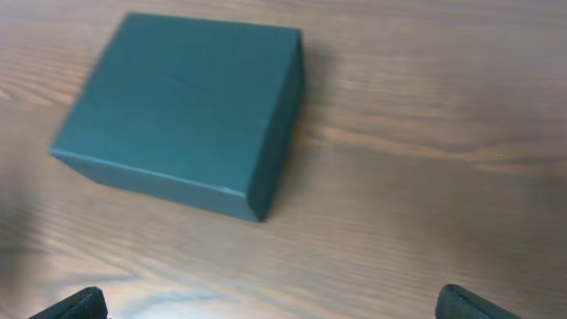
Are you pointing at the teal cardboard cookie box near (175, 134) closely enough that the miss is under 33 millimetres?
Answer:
No.
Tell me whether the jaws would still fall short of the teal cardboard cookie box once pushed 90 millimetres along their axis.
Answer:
Yes.
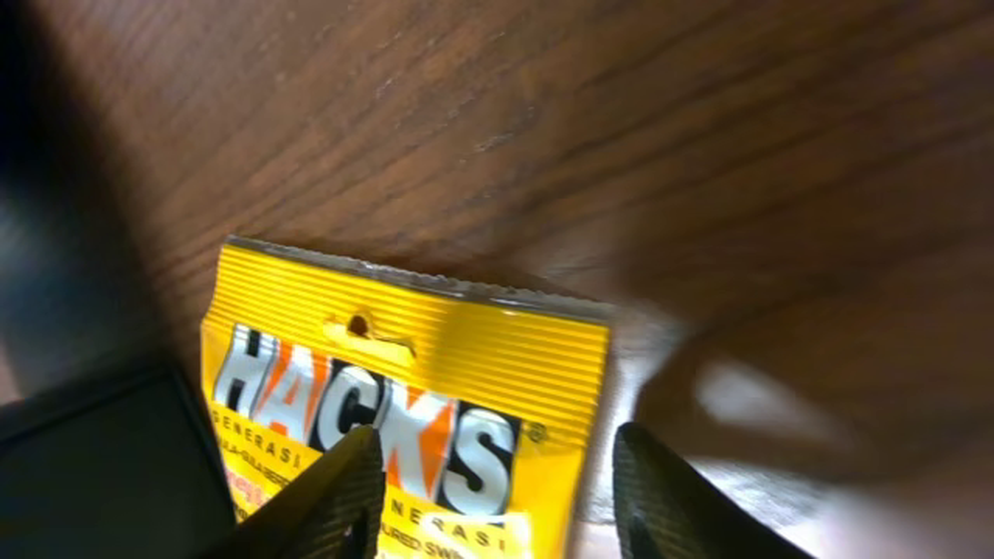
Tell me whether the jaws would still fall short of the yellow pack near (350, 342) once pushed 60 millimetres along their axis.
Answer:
No.
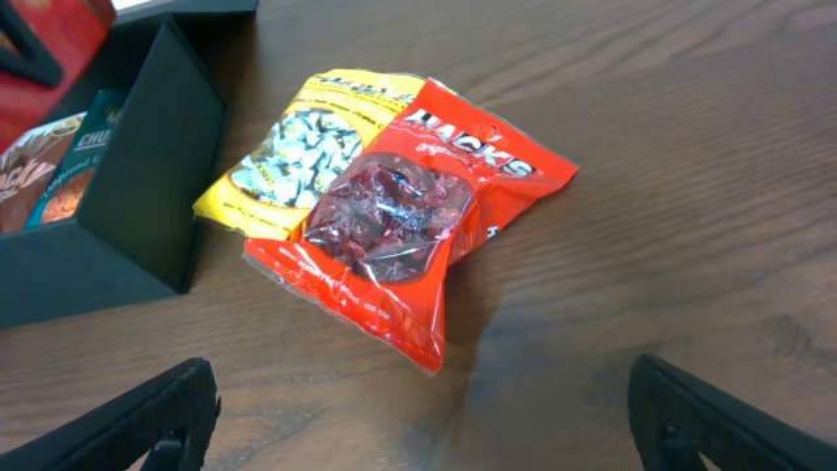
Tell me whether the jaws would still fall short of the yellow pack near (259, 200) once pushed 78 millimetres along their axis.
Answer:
Yes.
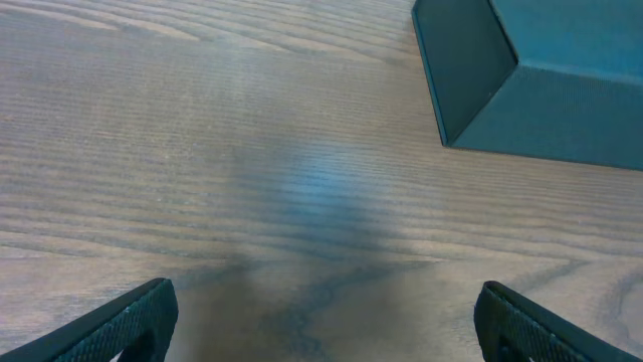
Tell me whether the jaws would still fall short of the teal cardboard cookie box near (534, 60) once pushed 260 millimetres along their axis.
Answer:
No.
